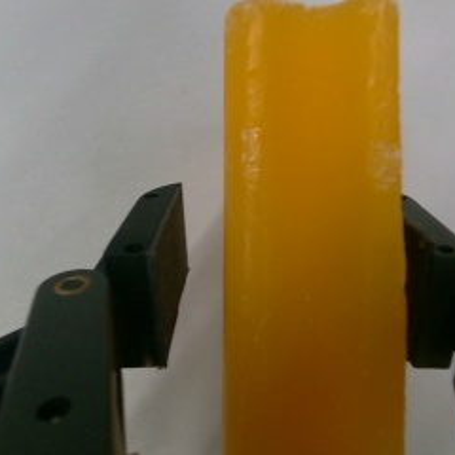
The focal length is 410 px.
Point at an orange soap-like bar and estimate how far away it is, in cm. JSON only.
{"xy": [315, 300], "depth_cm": 7.3}
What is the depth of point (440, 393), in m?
0.126
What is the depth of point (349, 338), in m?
0.074
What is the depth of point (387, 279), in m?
0.074
